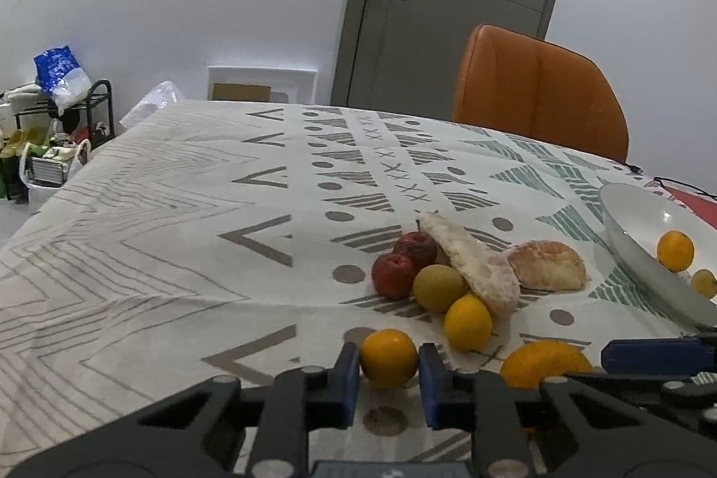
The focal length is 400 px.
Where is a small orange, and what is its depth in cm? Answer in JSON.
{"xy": [388, 357], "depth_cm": 14.5}
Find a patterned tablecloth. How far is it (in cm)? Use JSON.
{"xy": [152, 231], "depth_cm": 21.4}
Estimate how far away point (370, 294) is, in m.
0.217
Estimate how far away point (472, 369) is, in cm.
18.8
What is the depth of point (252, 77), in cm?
145.0
